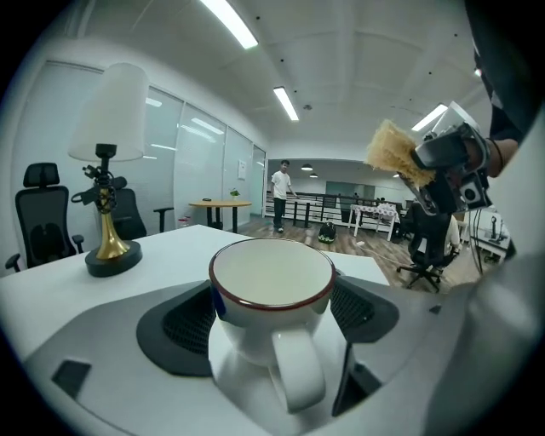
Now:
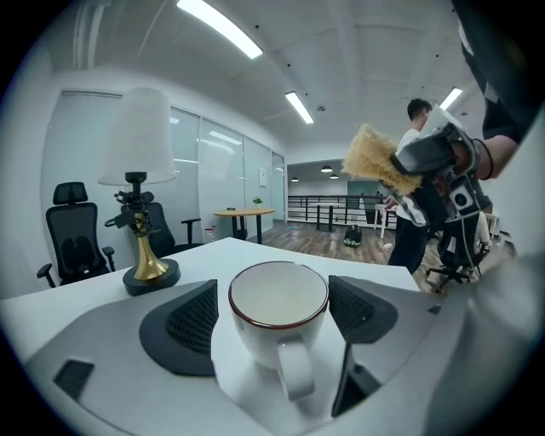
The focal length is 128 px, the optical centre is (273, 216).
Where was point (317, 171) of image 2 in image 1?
[297, 169]
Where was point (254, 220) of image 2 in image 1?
[230, 213]
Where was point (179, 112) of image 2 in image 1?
[162, 95]
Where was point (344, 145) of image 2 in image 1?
[326, 145]
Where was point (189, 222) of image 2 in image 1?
[161, 211]
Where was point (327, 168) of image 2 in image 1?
[307, 166]
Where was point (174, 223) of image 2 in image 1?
[147, 212]
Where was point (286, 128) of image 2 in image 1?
[271, 122]
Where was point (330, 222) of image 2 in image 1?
[307, 219]
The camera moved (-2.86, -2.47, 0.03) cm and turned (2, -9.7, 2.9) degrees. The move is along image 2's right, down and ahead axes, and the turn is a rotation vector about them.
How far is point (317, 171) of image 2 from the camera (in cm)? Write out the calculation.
In image 1: (297, 169)
Lens distortion: small
Without the rotation = (297, 169) rotated by (-2, 9.7, -2.9) degrees = (317, 170)
Shift in y = 170 - 171 = -1 px, too small to triangulate
Depth by eye ≈ 542.2 cm
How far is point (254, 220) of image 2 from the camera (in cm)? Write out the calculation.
In image 1: (230, 213)
Lens distortion: small
Without the rotation = (230, 213) rotated by (-2, 9.7, -2.9) degrees = (253, 219)
Shift in x = 253 - 254 = -1 px, too small to triangulate
Depth by eye ≈ 306.1 cm
